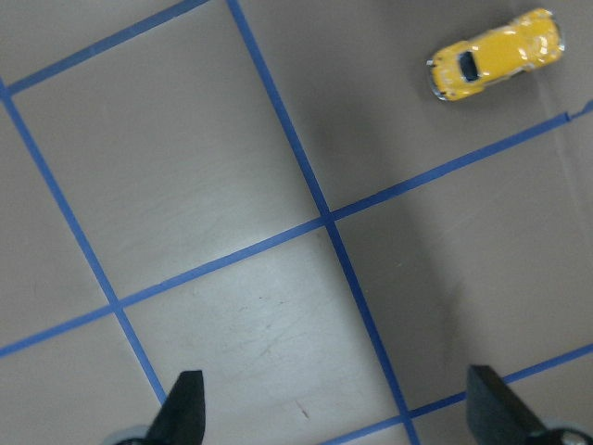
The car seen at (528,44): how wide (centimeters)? 4.5 centimeters
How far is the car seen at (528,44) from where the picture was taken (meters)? 0.378 meters
